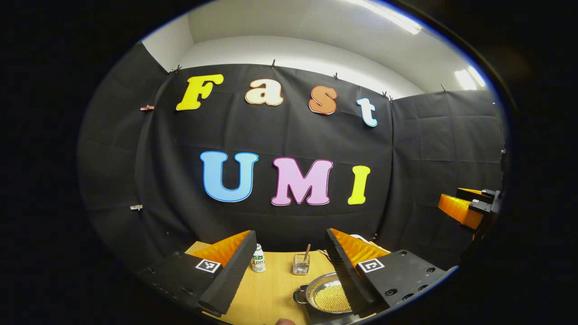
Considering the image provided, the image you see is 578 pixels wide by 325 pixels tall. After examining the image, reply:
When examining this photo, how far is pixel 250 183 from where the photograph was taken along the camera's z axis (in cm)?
68.2

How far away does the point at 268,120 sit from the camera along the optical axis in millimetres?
696

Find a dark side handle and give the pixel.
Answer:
(300, 295)

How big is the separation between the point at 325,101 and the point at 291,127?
283 millimetres

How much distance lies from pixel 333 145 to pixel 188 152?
79.0cm

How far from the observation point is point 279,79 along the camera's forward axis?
712mm

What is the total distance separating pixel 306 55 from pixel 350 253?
119.9 cm

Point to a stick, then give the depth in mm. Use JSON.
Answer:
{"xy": [307, 252], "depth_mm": 566}

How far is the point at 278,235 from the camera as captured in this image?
73.6 centimetres

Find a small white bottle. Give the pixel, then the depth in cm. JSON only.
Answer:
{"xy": [258, 263], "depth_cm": 48.4}

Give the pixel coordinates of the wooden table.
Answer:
[270, 289]

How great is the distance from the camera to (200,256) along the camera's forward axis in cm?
7.3

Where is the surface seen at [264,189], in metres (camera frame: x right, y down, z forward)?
(-0.119, 0.139, 0.704)

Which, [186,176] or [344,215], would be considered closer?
[186,176]

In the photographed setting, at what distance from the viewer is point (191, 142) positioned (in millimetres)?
629

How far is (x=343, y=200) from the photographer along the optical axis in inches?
30.59

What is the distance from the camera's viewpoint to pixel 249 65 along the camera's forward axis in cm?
68.3

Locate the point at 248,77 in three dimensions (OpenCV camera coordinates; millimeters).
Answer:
(-236, -579, 681)

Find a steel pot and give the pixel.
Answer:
(328, 295)

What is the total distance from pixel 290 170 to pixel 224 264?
64.8 cm
